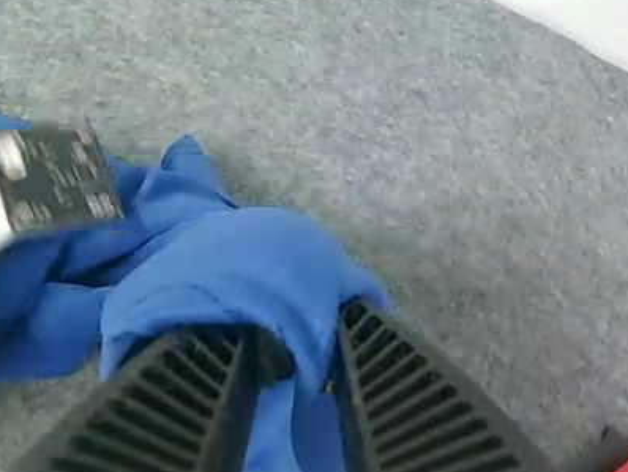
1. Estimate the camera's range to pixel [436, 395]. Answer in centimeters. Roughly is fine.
10
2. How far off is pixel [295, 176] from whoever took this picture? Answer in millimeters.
395
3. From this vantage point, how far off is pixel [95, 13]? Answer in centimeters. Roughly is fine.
40
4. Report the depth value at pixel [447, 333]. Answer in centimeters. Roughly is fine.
39
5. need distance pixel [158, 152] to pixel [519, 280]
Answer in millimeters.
213
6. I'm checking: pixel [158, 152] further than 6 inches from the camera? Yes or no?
yes
